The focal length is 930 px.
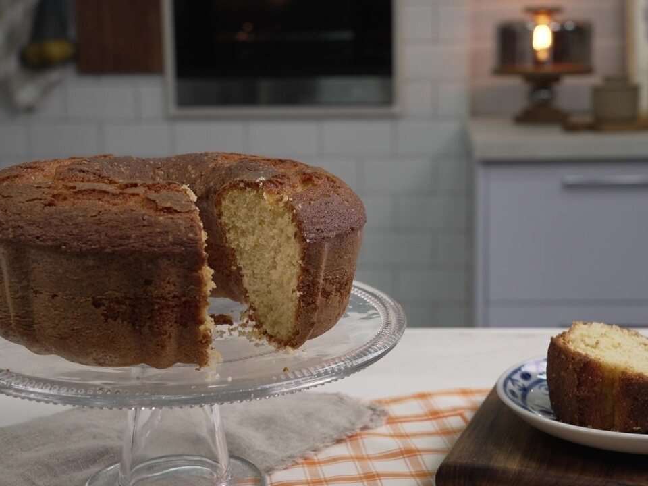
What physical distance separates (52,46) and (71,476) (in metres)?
2.19

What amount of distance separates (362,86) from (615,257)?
0.97 m

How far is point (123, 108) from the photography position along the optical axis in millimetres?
2967

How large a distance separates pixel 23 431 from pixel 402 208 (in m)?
2.06

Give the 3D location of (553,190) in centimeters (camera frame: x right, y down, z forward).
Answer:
(59, -14, 238)

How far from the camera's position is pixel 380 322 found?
0.99 metres

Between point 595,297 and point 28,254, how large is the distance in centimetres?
186

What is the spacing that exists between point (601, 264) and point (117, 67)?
1.59 meters

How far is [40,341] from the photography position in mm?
883

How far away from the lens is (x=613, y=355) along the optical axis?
0.95 meters

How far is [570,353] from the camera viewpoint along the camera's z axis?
0.92m

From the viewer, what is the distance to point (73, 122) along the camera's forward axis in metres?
2.99

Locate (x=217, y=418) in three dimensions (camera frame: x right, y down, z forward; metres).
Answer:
(-0.10, 0.17, 0.92)

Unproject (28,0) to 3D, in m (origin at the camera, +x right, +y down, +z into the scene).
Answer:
(-0.91, -0.75, 2.88)

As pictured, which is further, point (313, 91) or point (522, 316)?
point (313, 91)

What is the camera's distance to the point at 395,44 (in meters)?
2.87

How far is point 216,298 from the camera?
111 centimetres

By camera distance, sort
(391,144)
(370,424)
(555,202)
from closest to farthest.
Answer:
(370,424) < (555,202) < (391,144)

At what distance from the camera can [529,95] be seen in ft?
9.29

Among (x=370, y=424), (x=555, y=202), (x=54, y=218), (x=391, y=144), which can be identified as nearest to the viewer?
(x=54, y=218)

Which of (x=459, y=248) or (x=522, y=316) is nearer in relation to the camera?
(x=522, y=316)

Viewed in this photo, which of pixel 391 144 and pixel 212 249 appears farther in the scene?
pixel 391 144

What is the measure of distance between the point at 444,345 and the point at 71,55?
6.61 ft
